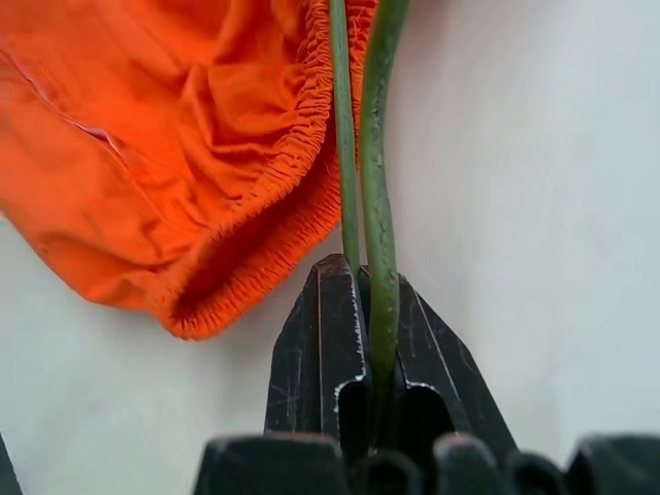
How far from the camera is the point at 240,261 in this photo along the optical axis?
0.101 meters

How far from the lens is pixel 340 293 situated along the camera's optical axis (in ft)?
0.235

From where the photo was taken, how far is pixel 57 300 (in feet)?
0.484

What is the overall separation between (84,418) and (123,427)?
1.4 cm

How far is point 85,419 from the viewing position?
0.143 meters

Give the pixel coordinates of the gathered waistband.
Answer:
(186, 134)

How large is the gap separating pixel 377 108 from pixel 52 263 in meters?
0.123

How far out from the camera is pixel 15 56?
153 millimetres

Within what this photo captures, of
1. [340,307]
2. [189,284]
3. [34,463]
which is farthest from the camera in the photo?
[34,463]

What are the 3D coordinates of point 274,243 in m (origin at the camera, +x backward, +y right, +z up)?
(-0.104, -0.013, 0.000)

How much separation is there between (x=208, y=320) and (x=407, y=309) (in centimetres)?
5.3

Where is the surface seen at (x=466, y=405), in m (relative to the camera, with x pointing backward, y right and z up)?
(-0.057, 0.020, -0.023)

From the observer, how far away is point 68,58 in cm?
15.3

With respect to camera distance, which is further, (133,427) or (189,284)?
(133,427)

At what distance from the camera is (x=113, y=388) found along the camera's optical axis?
0.145 metres

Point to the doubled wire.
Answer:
(380, 156)

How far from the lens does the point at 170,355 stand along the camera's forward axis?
0.147m

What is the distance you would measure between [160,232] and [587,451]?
0.392 feet

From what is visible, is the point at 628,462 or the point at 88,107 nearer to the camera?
the point at 628,462
